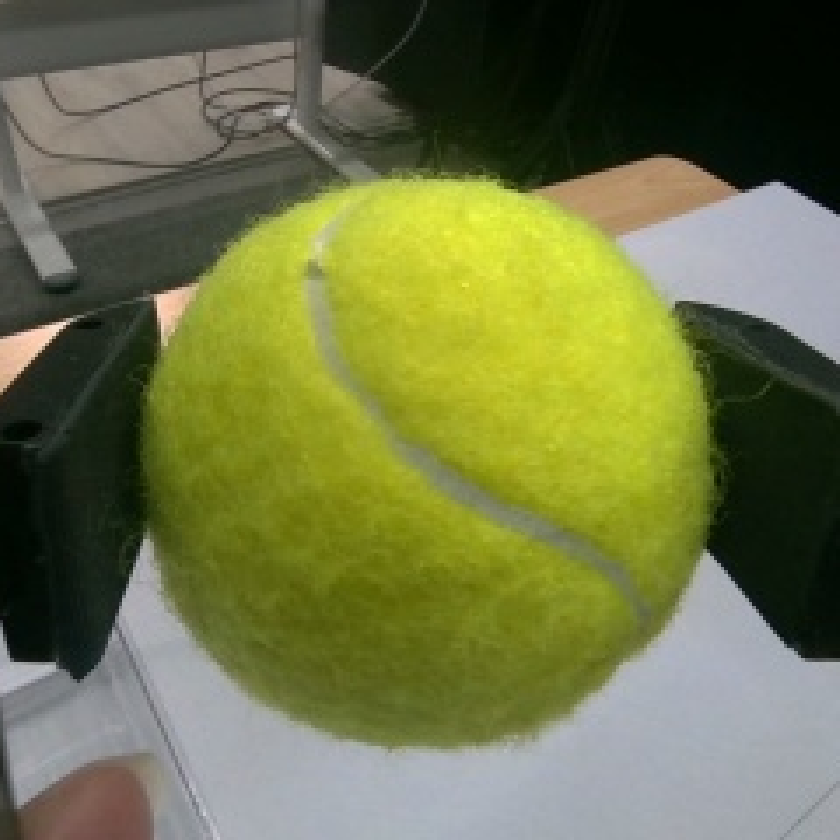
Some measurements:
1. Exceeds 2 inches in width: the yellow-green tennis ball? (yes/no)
Yes
